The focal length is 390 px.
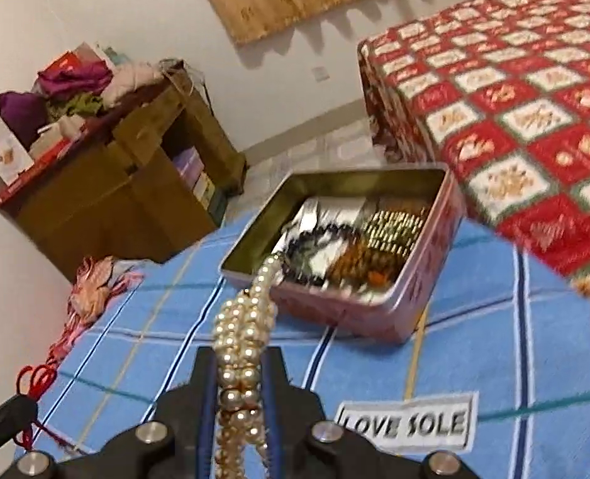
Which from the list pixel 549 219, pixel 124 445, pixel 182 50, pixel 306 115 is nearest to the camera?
pixel 124 445

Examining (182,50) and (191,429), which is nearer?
(191,429)

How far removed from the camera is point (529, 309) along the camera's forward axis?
210mm

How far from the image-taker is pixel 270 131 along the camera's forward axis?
229.9cm

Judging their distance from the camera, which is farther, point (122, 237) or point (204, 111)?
point (204, 111)

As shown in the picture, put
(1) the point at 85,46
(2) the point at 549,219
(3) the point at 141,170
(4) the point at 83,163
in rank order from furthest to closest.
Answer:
(1) the point at 85,46, (3) the point at 141,170, (4) the point at 83,163, (2) the point at 549,219

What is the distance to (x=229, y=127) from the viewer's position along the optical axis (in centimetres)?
227.5

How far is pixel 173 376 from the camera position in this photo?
0.352 meters

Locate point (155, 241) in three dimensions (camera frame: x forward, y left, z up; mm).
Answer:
(1318, 499, -3)

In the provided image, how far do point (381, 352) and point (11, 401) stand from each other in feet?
0.825

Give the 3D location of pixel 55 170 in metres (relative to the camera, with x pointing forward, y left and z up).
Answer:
(1.124, 0.808, 0.250)

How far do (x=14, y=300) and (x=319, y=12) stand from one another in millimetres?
2029

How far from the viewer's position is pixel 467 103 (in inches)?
20.44

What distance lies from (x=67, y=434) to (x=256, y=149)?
216.9cm

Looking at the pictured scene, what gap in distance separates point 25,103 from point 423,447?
1603 millimetres

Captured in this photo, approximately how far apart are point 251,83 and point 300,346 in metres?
2.072

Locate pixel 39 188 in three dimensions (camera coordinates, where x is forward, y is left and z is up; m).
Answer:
(1.162, 0.907, 0.200)

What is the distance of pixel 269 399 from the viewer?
0.086m

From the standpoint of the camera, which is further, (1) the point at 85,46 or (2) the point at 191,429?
(1) the point at 85,46

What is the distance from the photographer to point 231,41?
195.1 cm

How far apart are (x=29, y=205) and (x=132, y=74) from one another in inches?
28.33

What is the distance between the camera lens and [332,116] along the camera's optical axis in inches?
87.25

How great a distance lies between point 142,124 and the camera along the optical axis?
1273mm
